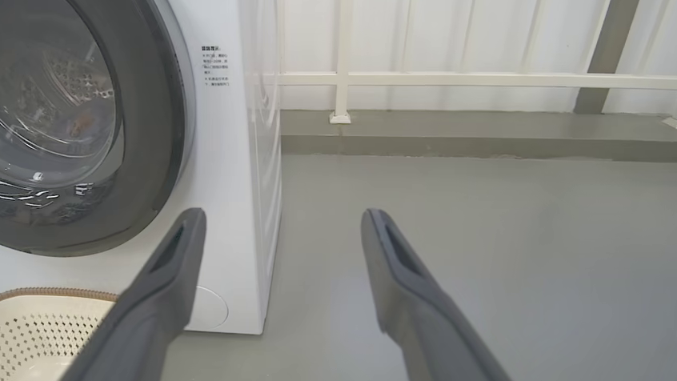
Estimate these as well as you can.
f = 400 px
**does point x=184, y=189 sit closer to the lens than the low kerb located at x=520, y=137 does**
yes

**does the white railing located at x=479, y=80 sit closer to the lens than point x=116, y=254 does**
no

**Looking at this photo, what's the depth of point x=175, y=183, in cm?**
approximately 42.2 centimetres

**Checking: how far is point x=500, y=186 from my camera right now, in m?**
approximately 1.115 metres

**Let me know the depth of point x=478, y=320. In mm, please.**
approximately 718 millimetres

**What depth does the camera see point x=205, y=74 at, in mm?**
approximately 398 millimetres

